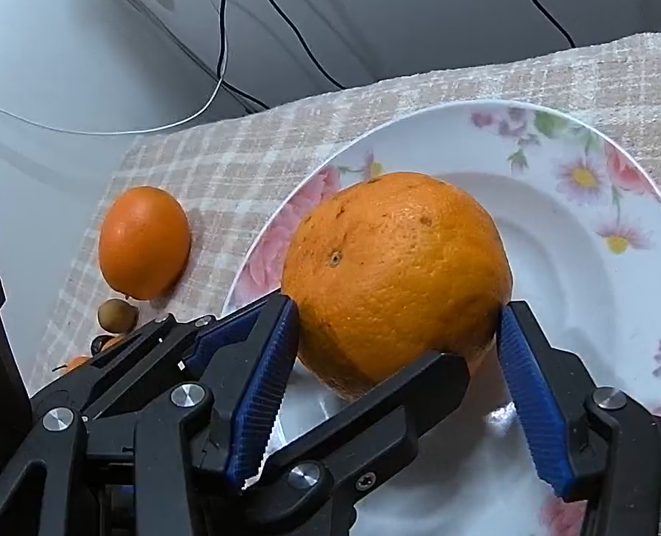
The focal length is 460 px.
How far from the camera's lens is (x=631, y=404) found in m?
0.07

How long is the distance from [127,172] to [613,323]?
492 millimetres

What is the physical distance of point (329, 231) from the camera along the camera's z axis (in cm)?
12.7

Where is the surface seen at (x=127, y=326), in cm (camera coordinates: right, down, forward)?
(-15.3, 4.8, 32.0)

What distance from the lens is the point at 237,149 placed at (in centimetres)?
32.4

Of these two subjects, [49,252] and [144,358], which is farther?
[49,252]

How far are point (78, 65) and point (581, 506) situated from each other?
23.58 inches

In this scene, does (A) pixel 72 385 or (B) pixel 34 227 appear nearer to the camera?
(A) pixel 72 385

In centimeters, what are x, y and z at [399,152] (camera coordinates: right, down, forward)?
(2.8, -4.7, 18.0)

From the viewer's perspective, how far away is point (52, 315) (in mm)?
460

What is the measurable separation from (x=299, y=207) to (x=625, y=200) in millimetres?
134

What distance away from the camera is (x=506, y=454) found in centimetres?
12.5

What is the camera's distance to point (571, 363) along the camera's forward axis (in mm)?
85

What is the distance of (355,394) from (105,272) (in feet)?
0.74

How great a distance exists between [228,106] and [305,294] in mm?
571

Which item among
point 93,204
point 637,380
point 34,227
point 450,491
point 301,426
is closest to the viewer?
point 637,380

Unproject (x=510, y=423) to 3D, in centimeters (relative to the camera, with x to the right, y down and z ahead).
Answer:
(5.4, 5.1, 13.0)

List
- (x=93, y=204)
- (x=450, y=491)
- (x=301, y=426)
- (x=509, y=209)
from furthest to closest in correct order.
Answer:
(x=93, y=204), (x=301, y=426), (x=509, y=209), (x=450, y=491)

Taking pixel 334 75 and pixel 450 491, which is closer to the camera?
pixel 450 491

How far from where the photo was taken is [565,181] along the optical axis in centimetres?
13.1

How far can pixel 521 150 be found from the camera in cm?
14.5

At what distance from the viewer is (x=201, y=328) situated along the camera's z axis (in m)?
0.16

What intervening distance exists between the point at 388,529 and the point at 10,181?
1.670 ft
